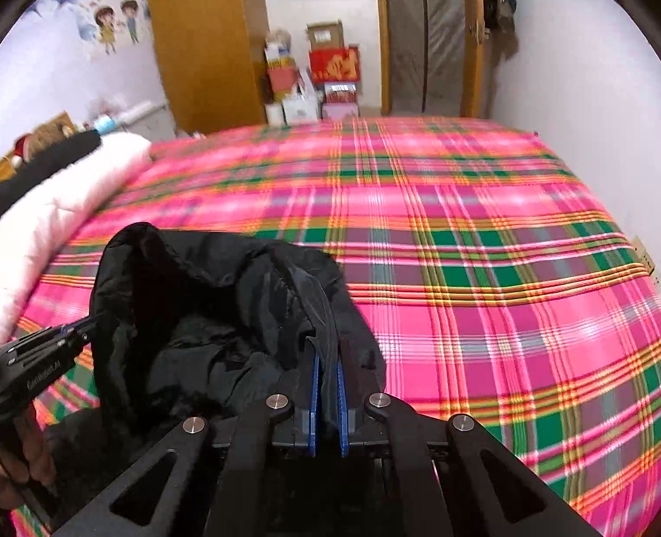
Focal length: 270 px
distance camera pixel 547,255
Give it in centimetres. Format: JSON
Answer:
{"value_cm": 29.9}
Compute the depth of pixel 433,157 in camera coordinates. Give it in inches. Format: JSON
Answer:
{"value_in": 21.1}
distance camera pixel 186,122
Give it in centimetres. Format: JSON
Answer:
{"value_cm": 174.7}
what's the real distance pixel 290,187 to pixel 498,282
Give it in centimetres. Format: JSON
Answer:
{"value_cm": 39.4}
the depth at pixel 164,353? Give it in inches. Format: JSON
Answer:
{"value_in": 7.8}
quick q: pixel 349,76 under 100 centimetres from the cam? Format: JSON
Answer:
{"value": false}
